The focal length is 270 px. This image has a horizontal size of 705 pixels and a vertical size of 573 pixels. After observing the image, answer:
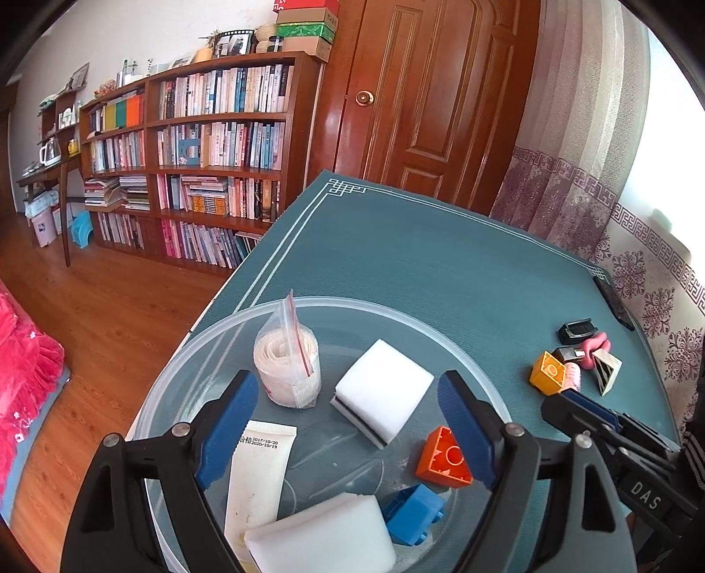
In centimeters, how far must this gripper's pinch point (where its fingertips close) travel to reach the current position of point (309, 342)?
3.3

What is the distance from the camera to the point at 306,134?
0.99 meters

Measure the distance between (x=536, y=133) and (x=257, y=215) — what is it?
1.18 meters

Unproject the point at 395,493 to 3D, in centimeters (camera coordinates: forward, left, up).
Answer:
(13.1, -2.9, -11.6)

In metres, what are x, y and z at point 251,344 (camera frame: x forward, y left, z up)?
(0.177, 0.066, -0.029)

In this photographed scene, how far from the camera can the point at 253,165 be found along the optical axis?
3.315 ft

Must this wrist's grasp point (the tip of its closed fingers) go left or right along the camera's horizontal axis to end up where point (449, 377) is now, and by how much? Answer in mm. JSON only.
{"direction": "right", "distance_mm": 43}

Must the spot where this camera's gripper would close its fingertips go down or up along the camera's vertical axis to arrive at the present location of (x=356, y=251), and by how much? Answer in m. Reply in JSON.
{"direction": "up", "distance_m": 0.094}

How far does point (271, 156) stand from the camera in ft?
3.20

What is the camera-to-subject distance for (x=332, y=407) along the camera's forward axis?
17.0 cm

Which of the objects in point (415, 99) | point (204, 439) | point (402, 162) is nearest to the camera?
point (204, 439)

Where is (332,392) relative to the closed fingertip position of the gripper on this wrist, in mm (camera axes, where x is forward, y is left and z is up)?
(48, 10, -28)

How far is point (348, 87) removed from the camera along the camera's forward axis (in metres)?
0.86

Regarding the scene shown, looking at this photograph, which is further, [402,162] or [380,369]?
[402,162]

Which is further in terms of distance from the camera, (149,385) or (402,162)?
(402,162)

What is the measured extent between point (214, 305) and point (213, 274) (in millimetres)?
1273

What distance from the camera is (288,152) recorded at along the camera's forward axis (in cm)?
89.4

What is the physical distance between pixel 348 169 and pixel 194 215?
0.80 m

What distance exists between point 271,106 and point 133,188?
960 millimetres

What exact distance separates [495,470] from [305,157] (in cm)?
125.5

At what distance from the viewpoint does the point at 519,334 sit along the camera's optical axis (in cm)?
25.7

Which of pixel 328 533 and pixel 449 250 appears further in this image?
pixel 449 250

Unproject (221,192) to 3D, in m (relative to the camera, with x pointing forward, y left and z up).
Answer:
(1.093, 0.589, 0.508)

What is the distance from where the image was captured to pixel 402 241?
1.169 ft

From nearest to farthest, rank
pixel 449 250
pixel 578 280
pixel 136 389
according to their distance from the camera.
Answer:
pixel 449 250, pixel 578 280, pixel 136 389

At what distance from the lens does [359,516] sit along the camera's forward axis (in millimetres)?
91

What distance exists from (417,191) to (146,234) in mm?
1551
